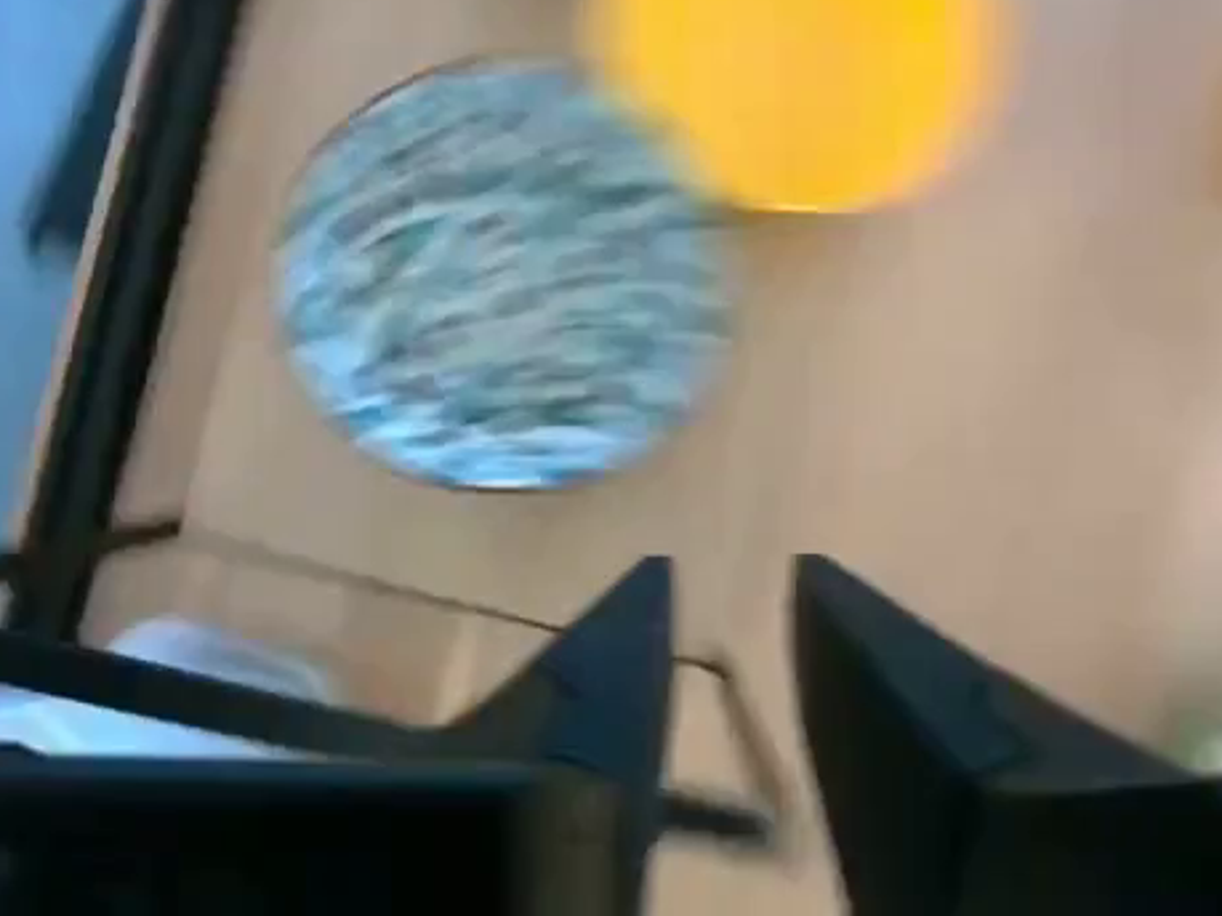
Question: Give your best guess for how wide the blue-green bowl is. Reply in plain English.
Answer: Width-wise, the blue-green bowl comes in at 119mm.

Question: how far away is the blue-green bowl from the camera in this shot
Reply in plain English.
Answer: The picture puts the blue-green bowl at a depth of 259mm.

